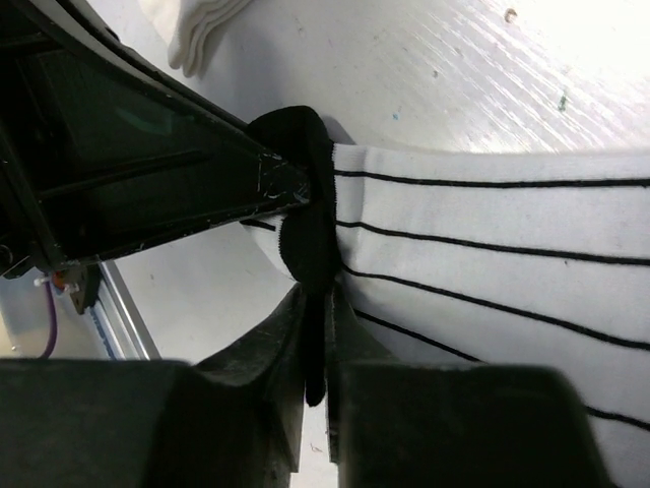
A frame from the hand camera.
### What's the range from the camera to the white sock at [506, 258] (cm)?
10.8 cm

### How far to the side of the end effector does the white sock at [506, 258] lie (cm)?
right 5.2 cm

